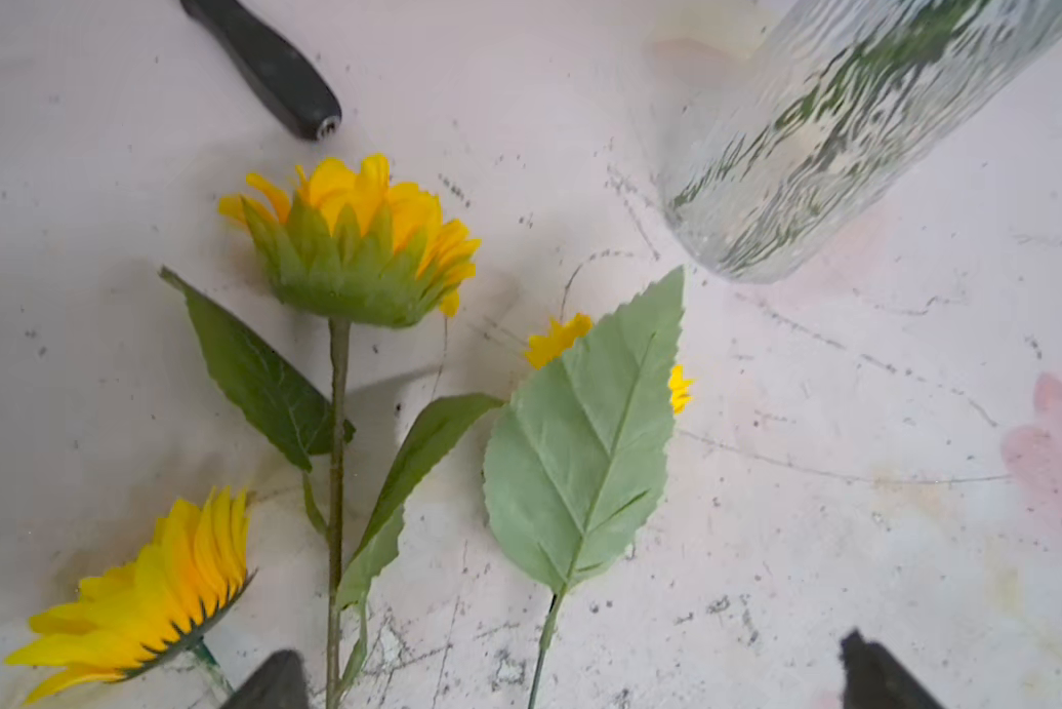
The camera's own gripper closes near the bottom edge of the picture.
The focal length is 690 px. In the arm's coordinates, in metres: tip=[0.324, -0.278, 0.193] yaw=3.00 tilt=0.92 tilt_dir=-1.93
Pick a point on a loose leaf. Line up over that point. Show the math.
Loose leaf: at (587, 444)
Going straight down, the gripper lands at: (446, 648)
Offset right in the picture ≈ 0.041 m
Offset up in the picture ≈ 0.063 m
Picture right, in the arm's axes = (cos(yaw), sin(yaw)) = (cos(3.00), sin(3.00)) = (-0.990, 0.141)
Picture up, in the arm's axes = (-sin(yaw), cos(yaw)) = (-0.141, -0.990)
Move = offset right · picture right + offset up · picture up = 0.041 · (-0.990, 0.141) + 0.063 · (-0.141, -0.990) = (-0.049, -0.057) m
Goal = tip + move = (0.324, -0.278) + (-0.049, -0.057) = (0.275, -0.335) m
Distance to move = √((-0.049)² + (-0.057)²) = 0.075 m
Lined up before moving (within 0.02 m)? 0.075 ≥ 0.02, so no
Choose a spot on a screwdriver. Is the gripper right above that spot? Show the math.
Screwdriver: at (247, 36)
Going straight down, the gripper lands at: (446, 648)
Offset right in the picture ≈ -0.101 m
Offset up in the picture ≈ 0.220 m
Picture right, in the arm's axes = (cos(yaw), sin(yaw)) = (cos(3.00), sin(3.00)) = (-0.990, 0.141)
Picture up, in the arm's axes = (-sin(yaw), cos(yaw)) = (-0.141, -0.990)
Move = offset right · picture right + offset up · picture up = -0.101 · (-0.990, 0.141) + 0.220 · (-0.141, -0.990) = (0.069, -0.232) m
Goal = tip + move = (0.324, -0.278) + (0.069, -0.232) = (0.393, -0.510) m
Distance to move = √(0.069² + (-0.232)²) = 0.242 m
Lined up (within 0.02 m)? 0.242 ≥ 0.02, so no
